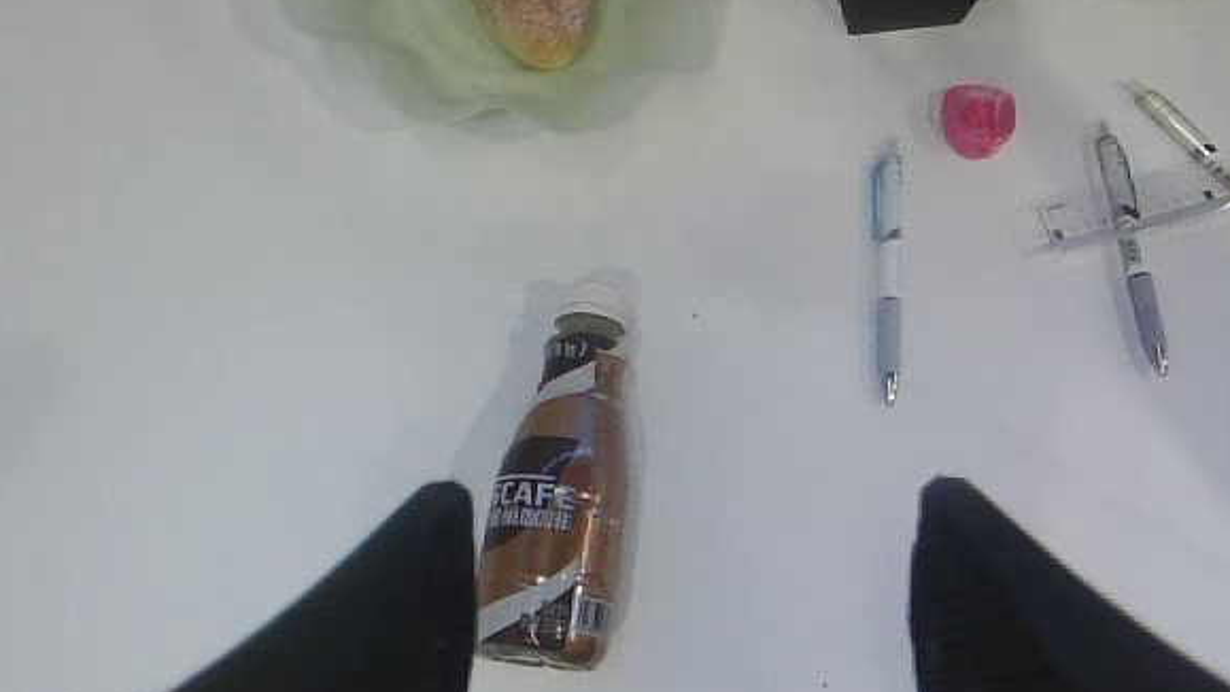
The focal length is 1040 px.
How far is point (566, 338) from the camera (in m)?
0.464
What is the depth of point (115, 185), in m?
0.489
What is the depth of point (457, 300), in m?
0.499
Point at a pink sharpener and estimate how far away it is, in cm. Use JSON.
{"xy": [976, 113], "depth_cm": 57.0}
